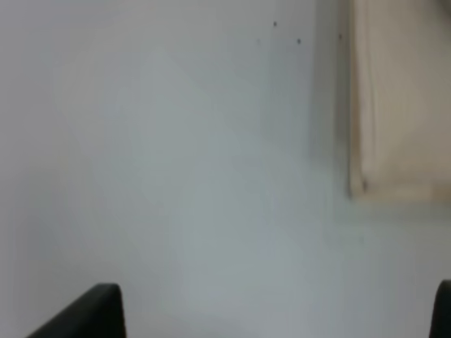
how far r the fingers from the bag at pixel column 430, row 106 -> 10.2 inches
